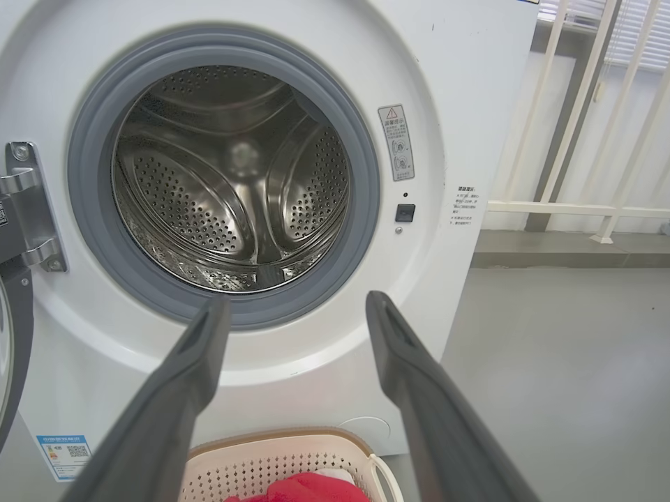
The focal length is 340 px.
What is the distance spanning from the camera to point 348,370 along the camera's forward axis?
489mm

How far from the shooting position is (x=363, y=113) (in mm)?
373

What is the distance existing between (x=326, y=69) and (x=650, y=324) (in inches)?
56.01

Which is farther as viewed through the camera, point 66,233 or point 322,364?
point 322,364

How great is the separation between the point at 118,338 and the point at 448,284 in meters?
0.44

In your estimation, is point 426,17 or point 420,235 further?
point 420,235

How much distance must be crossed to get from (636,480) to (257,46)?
3.136 feet

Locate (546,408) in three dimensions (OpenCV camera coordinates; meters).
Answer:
(0.488, 0.363, 0.784)

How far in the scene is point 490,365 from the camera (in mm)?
906

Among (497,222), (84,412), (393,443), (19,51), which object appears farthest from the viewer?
(497,222)

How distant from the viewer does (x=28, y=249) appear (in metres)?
0.32

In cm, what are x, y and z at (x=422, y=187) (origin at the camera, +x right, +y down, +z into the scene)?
(10.5, -7.5, 41.8)

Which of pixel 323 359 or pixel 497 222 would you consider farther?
pixel 497 222

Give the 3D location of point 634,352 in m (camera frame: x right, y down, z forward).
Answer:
(0.887, 0.300, 1.018)

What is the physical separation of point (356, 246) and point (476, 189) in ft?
0.51

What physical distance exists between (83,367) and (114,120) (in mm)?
308

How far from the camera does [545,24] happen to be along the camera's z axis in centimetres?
128.4

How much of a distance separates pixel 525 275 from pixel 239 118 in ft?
4.27

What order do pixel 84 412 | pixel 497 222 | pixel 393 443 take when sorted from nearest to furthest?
1. pixel 84 412
2. pixel 393 443
3. pixel 497 222

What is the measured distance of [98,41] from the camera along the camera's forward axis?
0.969 feet

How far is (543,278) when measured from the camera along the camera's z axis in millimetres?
1437

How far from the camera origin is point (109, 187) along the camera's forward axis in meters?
0.38

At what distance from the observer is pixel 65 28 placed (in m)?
0.29
